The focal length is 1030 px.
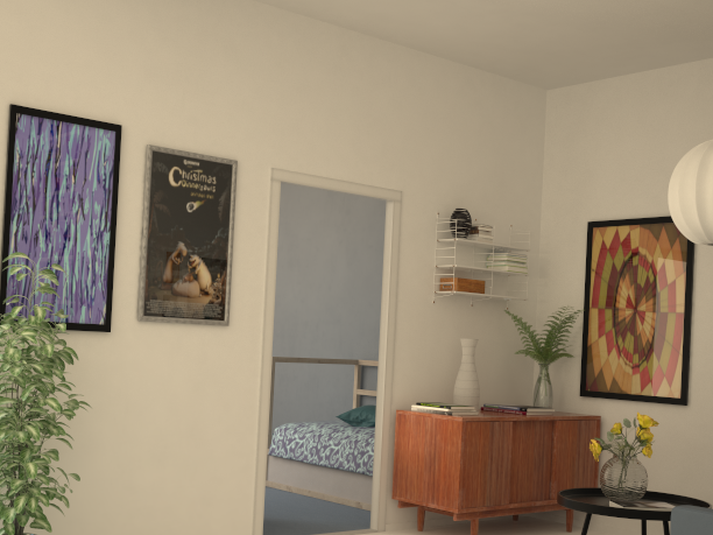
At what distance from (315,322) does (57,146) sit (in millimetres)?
4312

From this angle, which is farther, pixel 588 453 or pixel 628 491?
pixel 588 453

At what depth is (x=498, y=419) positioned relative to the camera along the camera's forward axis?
588 cm

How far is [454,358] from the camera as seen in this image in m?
6.49

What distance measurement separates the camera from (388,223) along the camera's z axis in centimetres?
619

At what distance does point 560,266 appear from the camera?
6889mm

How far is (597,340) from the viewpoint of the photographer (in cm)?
659

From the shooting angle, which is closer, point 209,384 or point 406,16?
point 209,384

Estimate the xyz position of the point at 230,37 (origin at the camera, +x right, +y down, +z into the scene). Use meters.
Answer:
(-0.66, -1.19, 5.47)

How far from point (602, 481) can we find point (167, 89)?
2.98 meters

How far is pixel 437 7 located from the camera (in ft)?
18.1

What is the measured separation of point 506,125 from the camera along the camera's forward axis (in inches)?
270

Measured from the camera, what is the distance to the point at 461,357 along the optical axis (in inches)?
257

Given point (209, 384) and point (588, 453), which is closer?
point (209, 384)

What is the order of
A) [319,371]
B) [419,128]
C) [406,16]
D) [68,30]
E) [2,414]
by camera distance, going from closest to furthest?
[2,414] → [68,30] → [406,16] → [419,128] → [319,371]

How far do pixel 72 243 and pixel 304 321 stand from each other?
427 cm

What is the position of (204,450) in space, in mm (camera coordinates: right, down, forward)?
(-785, 944, 5298)

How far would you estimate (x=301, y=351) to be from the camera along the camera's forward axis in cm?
900

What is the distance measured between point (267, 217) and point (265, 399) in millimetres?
979

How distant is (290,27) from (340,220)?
3145 mm

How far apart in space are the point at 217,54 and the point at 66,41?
2.70 ft

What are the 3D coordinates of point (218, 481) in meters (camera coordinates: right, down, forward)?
(-0.72, 1.12, 5.34)

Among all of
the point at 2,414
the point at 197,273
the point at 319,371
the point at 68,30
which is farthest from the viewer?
the point at 319,371
